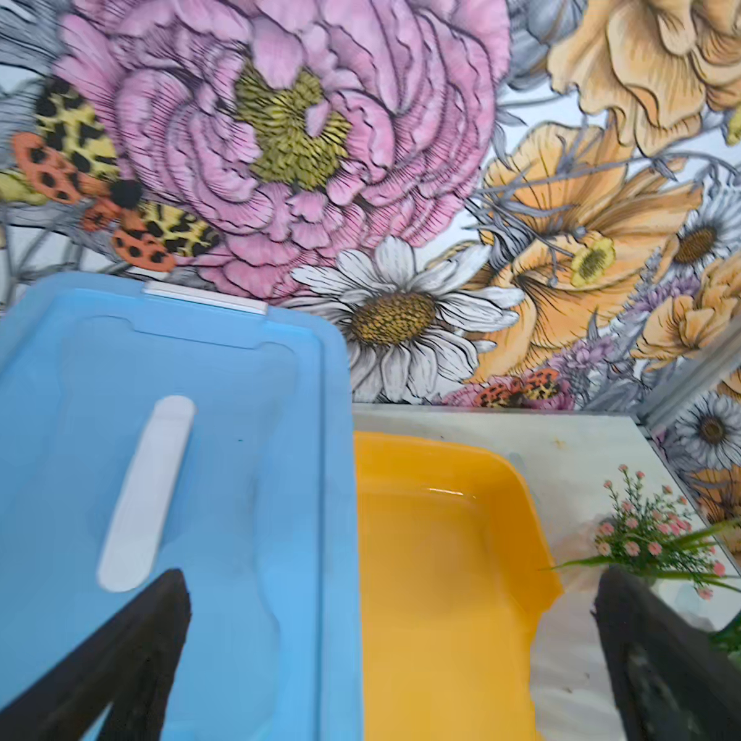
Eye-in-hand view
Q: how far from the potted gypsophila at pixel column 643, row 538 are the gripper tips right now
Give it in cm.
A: 40.5 centimetres
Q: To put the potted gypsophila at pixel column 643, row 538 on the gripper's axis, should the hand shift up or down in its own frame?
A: down
